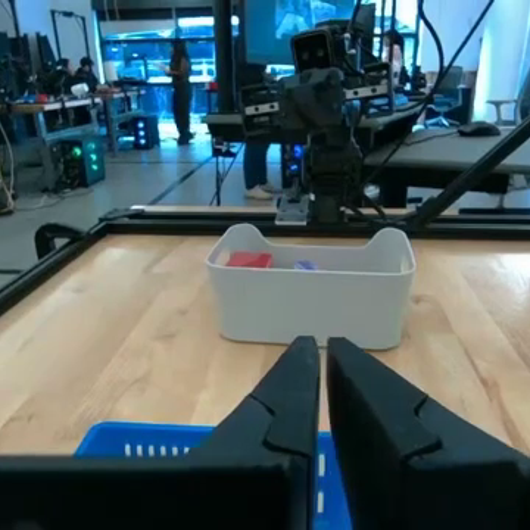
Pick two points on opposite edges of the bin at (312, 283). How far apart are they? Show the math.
True size ≈ 18.1 cm
Edges: (211, 284), (410, 290)
Apparent size = √((410 - 211)² + (290 - 284)²) = 199 px
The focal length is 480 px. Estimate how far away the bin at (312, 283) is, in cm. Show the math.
Distance from the camera = focal length × true size / apparent size = 480 × 18.1 / 199 = 43.7 cm
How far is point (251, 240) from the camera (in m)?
0.57
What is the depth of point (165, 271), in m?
0.66
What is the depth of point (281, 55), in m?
1.16
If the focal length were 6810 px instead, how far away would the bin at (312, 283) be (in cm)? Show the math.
Distance from the camera = focal length × true size / apparent size = 6810 × 18.1 / 199 = 619.4 cm
